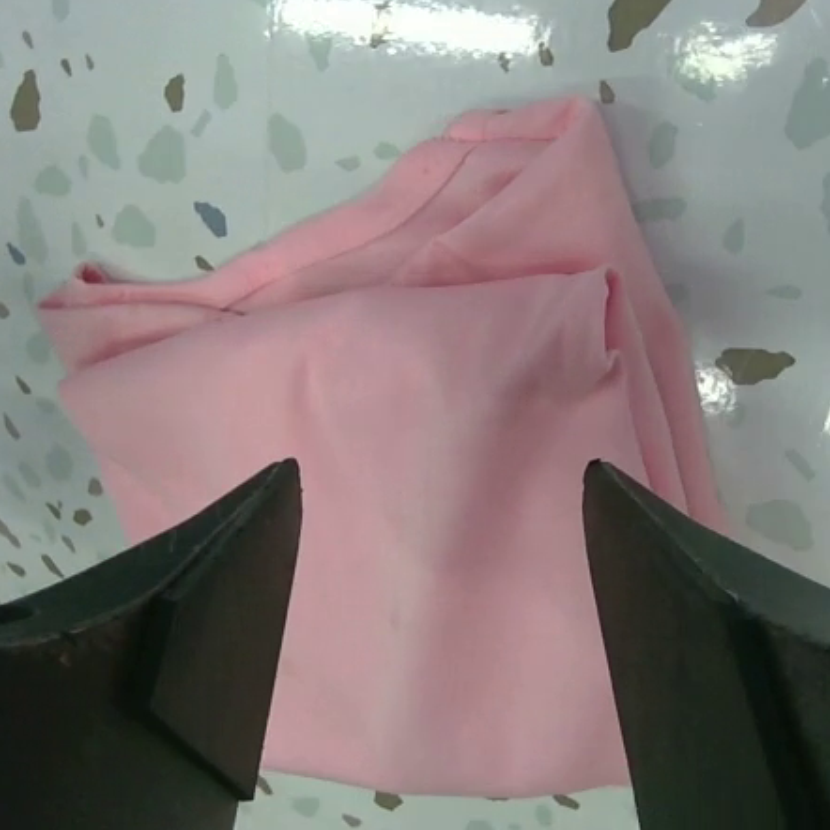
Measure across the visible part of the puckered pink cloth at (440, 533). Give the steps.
Physical size ≈ 20.3 cm
Opposite edges: (315, 217), (544, 793)
Size in the image = √((544 - 315)² + (793 - 217)²) = 620 px
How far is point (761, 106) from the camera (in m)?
0.181
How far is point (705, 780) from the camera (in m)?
0.081
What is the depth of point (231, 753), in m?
0.102
